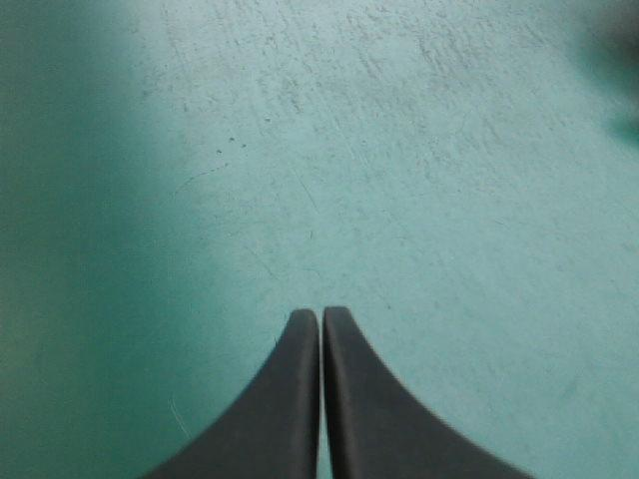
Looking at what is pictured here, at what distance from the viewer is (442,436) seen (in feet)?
0.218

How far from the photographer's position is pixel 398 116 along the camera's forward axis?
0.349 meters

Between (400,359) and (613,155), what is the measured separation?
0.211 meters

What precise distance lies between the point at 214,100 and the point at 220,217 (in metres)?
0.103

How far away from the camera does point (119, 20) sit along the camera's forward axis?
402 mm

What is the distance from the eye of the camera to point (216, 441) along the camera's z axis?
0.067 metres

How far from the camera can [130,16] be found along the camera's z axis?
0.405 metres

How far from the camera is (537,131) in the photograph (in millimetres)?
344

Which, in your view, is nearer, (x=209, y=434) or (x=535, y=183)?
(x=209, y=434)

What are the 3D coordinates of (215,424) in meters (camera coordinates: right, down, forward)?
(-0.015, 0.030, 0.072)

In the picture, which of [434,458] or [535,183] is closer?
[434,458]

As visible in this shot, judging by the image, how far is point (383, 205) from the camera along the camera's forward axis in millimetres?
303

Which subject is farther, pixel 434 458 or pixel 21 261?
pixel 21 261

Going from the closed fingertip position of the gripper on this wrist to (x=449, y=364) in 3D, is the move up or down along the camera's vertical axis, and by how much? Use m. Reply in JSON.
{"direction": "down", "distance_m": 0.043}

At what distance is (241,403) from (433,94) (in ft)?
1.065

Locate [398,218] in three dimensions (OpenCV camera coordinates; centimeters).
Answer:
(5.0, 0.2, 29.8)

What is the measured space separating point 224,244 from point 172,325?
0.175ft

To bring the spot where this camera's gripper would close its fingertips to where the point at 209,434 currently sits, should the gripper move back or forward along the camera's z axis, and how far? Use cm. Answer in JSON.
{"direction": "back", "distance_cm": 5.1}

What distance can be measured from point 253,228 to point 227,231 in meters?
0.015

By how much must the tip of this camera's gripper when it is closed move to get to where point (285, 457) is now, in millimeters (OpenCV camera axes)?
(-5, -1, -58)

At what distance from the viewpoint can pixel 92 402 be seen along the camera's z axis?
0.231m

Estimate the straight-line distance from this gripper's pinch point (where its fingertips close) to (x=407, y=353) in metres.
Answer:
0.142

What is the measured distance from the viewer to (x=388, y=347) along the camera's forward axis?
0.823ft

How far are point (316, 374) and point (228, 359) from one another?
0.163 metres

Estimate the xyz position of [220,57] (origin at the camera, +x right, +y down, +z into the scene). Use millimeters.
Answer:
(-73, -121, 380)
